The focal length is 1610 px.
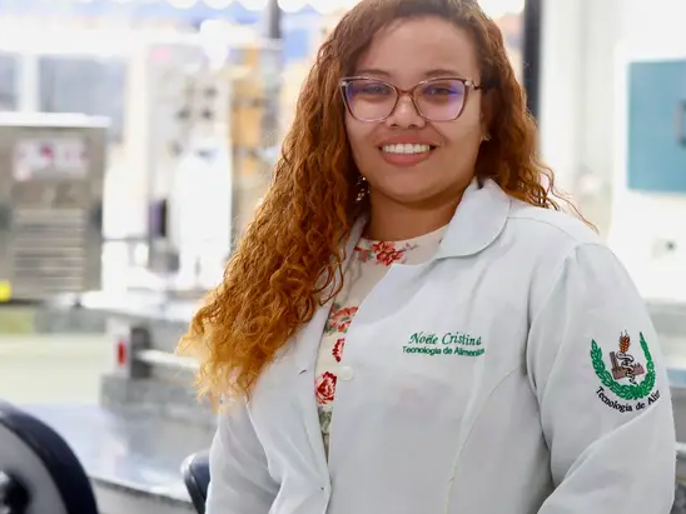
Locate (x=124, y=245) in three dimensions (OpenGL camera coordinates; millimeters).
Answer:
(-879, 45, -6528)

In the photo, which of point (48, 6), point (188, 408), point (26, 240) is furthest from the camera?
point (48, 6)

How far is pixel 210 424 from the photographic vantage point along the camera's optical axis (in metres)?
3.48

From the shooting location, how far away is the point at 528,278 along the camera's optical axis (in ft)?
4.88

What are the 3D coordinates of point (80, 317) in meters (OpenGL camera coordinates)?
(-0.86, -0.20, -5.31)

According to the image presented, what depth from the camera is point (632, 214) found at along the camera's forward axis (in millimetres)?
6659

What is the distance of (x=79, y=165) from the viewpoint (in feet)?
17.8

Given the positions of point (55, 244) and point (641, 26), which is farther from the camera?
point (641, 26)

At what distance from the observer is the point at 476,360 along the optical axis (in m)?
1.47

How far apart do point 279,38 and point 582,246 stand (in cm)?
560

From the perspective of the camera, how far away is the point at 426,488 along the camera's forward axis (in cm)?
148

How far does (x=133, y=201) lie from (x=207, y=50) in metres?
0.95

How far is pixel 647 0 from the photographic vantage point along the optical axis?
6.92 meters

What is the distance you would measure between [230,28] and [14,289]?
195 centimetres

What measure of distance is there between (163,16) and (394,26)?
535 cm

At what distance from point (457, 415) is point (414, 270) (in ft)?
0.54

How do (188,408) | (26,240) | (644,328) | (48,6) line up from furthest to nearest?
(48,6)
(26,240)
(188,408)
(644,328)

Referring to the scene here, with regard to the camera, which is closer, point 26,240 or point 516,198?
point 516,198

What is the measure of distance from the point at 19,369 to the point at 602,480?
4.00 meters

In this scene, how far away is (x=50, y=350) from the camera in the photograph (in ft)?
17.1

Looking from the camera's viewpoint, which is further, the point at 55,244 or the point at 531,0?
the point at 531,0

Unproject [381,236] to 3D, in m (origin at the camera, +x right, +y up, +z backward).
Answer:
(0.04, 0.02, -1.64)

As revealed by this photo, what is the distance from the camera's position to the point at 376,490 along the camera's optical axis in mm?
1502
